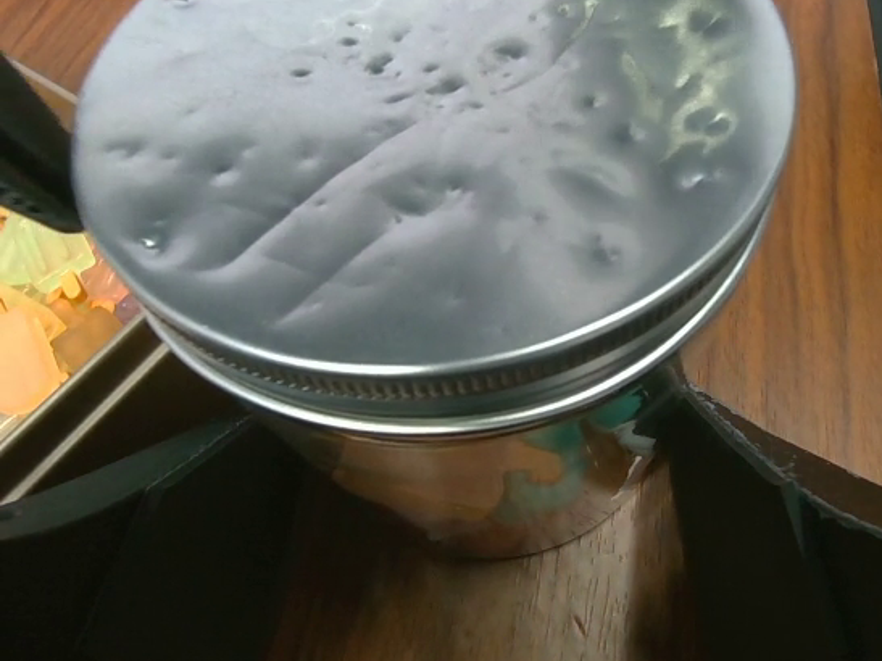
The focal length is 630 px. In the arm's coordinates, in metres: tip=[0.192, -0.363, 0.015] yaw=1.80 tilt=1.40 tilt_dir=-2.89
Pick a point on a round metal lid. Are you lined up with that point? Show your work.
Round metal lid: pixel (392, 136)
Where the gripper would land if lowered vertically: (491, 397)
Error right in the picture ≈ 0.001 m
Error up in the picture ≈ -0.006 m, after correcting for the viewing angle (in raw pixels, the point is above the landing spot)
Picture right, in the arm's axes = (cos(yaw), sin(yaw)) = (cos(1.80), sin(1.80)) = (-0.227, 0.974)
Picture up, in the arm's axes = (-sin(yaw), cos(yaw)) = (-0.974, -0.227)
Move = error right × picture right + error up × picture up = 0.001 × (-0.227, 0.974) + (-0.006) × (-0.974, -0.227) = (0.006, 0.002) m
Target = tip + move = (0.192, -0.363) + (0.006, 0.002) = (0.198, -0.361) m
Length of the move = √(0.006² + 0.002²) = 0.006 m
Lined up (within 0.02 m)? 0.006 < 0.02, so yes
